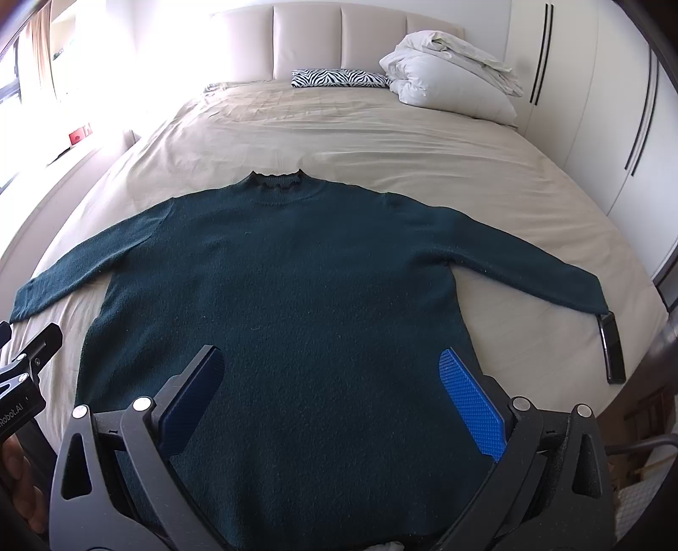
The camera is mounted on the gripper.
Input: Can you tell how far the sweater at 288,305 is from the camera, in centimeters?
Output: Somewhere near 27.3 cm.
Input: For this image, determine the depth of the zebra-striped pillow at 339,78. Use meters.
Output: Roughly 1.244 m from the viewpoint.
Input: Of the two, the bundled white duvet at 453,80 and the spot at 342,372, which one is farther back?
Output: The bundled white duvet at 453,80 is further.
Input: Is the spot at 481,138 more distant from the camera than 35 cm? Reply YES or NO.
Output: YES.
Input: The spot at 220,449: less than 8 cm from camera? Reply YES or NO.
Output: NO.
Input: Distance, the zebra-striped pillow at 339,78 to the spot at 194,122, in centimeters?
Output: Just about 93.2 cm.
